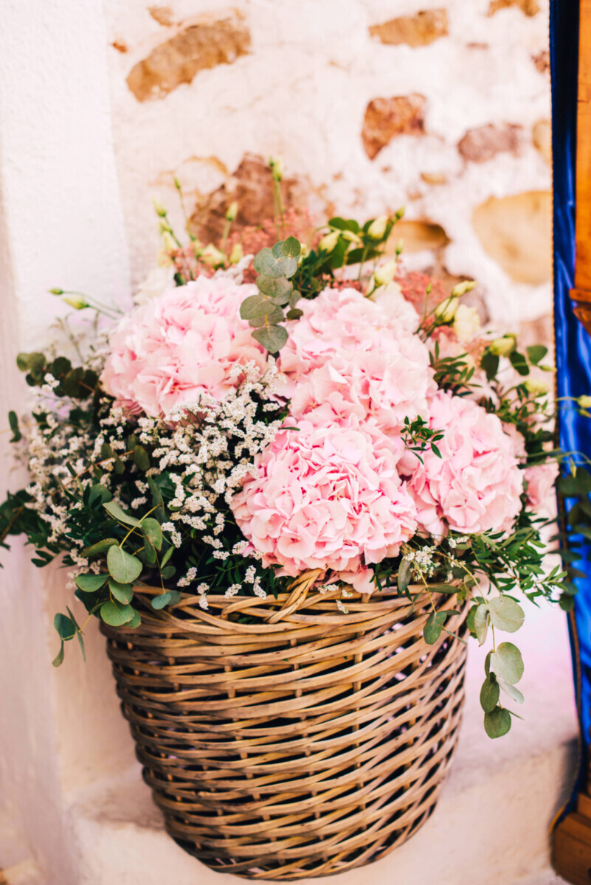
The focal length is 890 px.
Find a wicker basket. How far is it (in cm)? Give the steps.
Position in the image: (291, 724)
Endpoints: (124, 713), (456, 729)
Span in pixels = √((456 − 124)² + (729 − 713)²) = 332 px
Real span ≈ 32.9 cm
Depth = focal length × real span / span in pixels = 890 × 32.9 / 332 = 88.2 cm
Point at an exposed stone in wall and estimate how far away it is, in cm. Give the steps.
Position in the image: (189, 56)
Endpoints: (129, 88), (246, 26)
Span in pixels = √((246 − 129)² + (88 − 26)²) = 132 px
Real span ≈ 18.2 cm
Depth = focal length × real span / span in pixels = 890 × 18.2 / 132 = 122.7 cm
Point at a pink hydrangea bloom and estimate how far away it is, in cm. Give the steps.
Position in the image: (327, 498)
Endpoints: (234, 516), (404, 486)
Span in pixels = √((404 − 234)² + (516 − 486)²) = 173 px
Real span ≈ 15.7 cm
Depth = focal length × real span / span in pixels = 890 × 15.7 / 173 = 80.8 cm
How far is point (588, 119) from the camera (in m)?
0.96
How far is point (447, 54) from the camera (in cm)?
127.9
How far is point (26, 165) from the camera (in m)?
1.05
